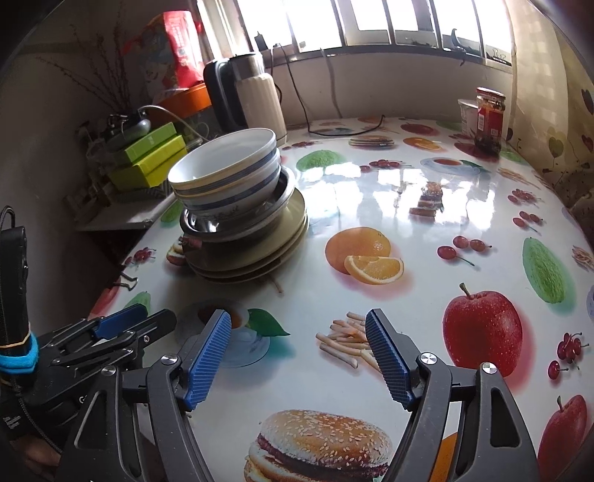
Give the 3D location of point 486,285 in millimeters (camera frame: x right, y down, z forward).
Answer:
(172, 31, 153)

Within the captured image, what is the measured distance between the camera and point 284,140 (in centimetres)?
48.7

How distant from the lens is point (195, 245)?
0.233 m

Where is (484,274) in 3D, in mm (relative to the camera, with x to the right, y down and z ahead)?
(176, 22, 159)

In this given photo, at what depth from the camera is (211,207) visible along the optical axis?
17.8 centimetres

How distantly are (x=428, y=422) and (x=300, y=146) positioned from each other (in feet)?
1.612

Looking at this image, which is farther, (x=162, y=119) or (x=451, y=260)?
(x=162, y=119)

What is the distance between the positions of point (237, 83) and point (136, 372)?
493 millimetres

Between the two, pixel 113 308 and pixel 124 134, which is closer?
pixel 113 308

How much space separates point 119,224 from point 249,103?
432 mm

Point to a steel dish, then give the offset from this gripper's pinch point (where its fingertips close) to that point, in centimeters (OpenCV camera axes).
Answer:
(208, 228), offset (-8.6, -5.9, 7.9)

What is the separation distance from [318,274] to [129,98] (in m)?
0.980

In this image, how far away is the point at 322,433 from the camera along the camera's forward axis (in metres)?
0.114

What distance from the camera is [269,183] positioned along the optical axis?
0.634 ft

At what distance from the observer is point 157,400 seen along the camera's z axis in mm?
51

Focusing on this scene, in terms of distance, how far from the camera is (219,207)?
18.0 cm

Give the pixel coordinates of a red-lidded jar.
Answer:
(490, 119)

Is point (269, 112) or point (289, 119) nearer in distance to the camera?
point (269, 112)

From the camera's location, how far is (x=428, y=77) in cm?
40.9
